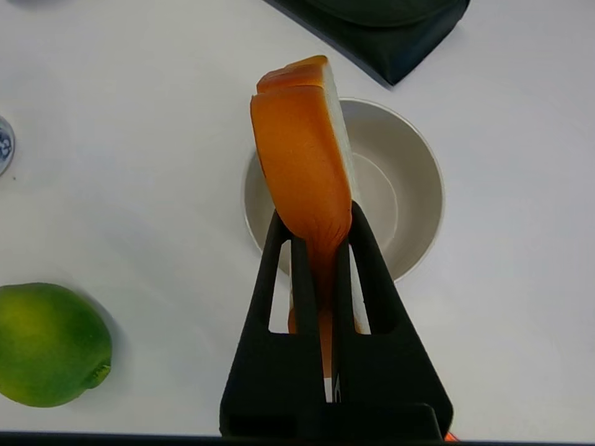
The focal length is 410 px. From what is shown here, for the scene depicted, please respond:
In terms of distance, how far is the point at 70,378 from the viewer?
0.22m

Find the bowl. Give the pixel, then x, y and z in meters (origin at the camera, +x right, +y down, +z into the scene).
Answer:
(406, 186), at (0.071, -0.024, 0.268)

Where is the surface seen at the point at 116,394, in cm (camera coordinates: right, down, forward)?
(-12.3, 11.7, 26.7)

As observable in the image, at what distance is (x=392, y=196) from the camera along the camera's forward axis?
0.28 m

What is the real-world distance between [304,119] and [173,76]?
241 millimetres

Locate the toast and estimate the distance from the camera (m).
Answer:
(306, 167), 0.113 m

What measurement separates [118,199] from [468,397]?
283mm

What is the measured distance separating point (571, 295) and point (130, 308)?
31.2 cm

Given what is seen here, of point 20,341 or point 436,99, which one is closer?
point 20,341

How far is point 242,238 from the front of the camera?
290 mm

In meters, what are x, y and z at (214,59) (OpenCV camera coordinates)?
(-0.065, -0.129, 0.316)

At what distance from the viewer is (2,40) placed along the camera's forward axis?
1.022 feet

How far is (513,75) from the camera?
322mm

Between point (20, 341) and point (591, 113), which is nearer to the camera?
point (20, 341)

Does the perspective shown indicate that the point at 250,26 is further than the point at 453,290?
Yes

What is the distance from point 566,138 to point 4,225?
0.42 metres

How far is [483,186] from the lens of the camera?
30.5cm

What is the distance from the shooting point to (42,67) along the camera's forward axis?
0.31 m

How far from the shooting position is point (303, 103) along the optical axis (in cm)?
10.9
